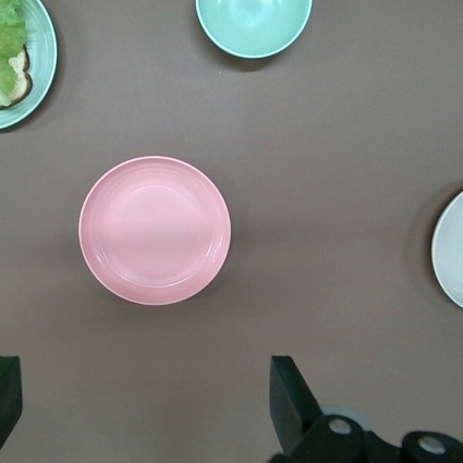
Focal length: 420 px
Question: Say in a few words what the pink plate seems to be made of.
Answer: Glazed ceramic or smooth plastic

Question: What is the remaining forward travel for the fingers to reach the pink plate at pixel (155, 229)?
Answer: 0.412 m along the approach axis.

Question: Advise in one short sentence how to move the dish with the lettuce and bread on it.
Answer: Keep it level so the food doesn't slide off.

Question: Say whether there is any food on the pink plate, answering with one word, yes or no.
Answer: No

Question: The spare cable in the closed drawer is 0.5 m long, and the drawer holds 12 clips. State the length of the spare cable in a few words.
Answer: 0.5 m

